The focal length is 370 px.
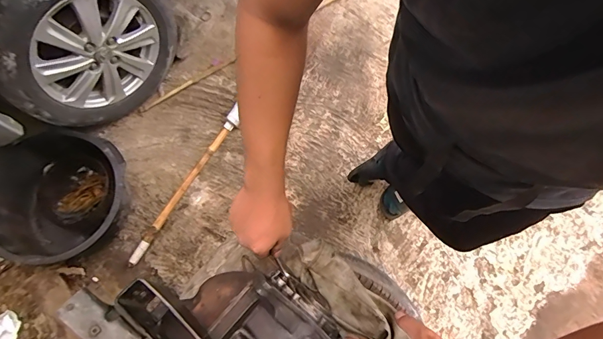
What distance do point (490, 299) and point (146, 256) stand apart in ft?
3.816

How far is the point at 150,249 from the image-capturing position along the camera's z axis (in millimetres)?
1340

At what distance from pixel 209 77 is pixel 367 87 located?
608mm

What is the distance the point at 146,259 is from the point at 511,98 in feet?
4.317

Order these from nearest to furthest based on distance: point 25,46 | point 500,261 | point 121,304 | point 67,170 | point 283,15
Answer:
point 283,15 → point 121,304 → point 25,46 → point 500,261 → point 67,170

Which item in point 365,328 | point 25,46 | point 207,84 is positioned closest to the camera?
point 365,328

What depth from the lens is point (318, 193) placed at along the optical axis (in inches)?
52.47

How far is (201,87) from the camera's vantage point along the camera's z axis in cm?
149.5

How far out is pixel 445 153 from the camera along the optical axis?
0.427 m

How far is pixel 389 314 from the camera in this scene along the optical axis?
0.679m

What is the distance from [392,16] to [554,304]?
1.145 metres

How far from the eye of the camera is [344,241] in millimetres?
1283

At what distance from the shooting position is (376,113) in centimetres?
137.6

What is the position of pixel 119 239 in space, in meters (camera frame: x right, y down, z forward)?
(-0.634, 0.248, 1.368)

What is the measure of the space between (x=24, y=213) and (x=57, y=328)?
1.322 ft

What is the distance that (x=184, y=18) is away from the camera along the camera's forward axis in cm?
142.9

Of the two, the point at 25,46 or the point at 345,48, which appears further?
the point at 345,48

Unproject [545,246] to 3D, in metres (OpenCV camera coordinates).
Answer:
(0.799, 0.251, 1.150)

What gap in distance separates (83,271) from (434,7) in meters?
1.435

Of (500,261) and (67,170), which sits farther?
(67,170)

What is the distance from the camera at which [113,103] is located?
1.397m

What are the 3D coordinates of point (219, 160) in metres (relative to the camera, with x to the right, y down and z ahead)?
(-0.300, -0.031, 1.421)

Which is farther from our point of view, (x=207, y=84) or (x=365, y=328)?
(x=207, y=84)
